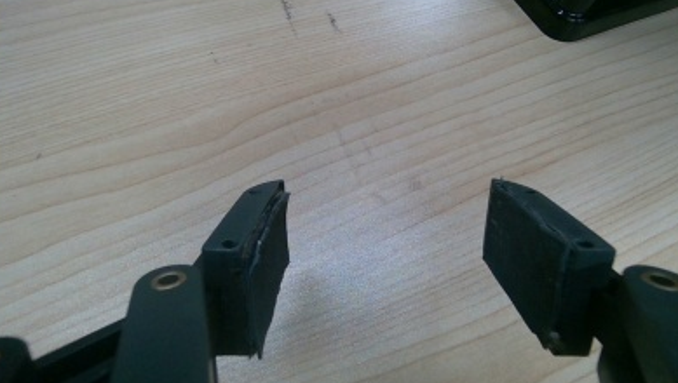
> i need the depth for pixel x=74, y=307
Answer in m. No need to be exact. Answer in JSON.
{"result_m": 0.14}
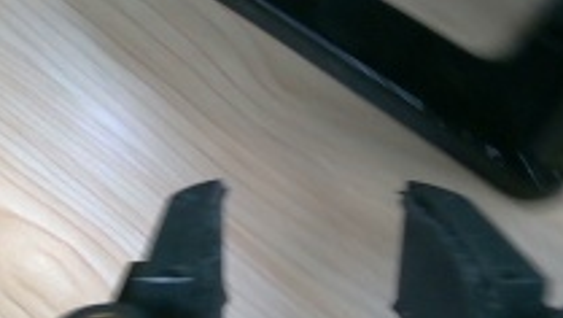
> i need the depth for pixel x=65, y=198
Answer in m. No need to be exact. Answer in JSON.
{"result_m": 0.18}
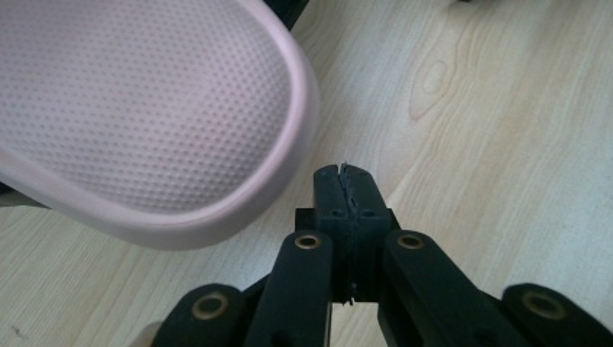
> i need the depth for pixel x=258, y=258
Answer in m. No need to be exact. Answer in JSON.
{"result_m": 0.19}
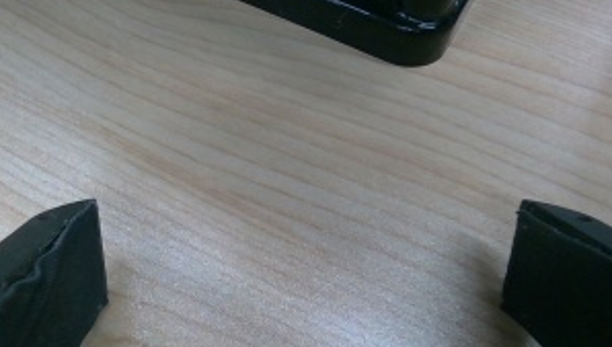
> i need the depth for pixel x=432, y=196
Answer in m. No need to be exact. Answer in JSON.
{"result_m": 0.11}
